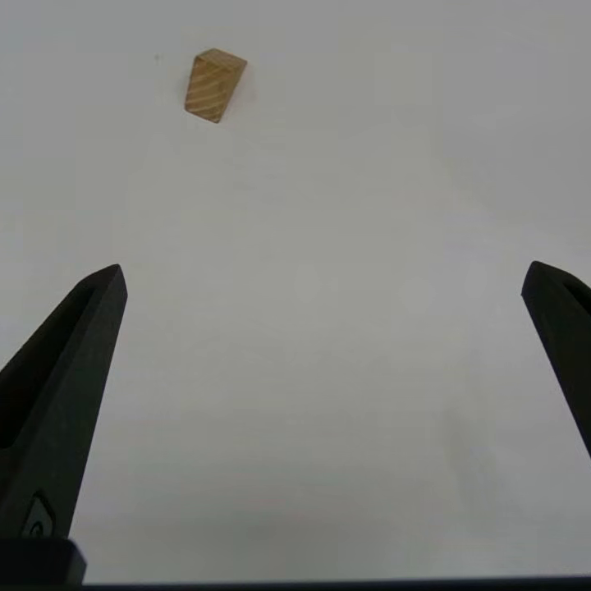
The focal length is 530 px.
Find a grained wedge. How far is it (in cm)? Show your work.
Pixel: (215, 85)
Endpoints: (196, 116), (225, 51)
Span in the image = √((225 - 196)² + (116 - 51)²) = 71 px
True span ≈ 4.3 cm
Depth = focal length · true span / span in the image = 530 · 4.3 / 71 = 32.1 cm
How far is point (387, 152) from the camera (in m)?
0.341
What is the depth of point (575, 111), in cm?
35.0
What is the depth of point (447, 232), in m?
0.334
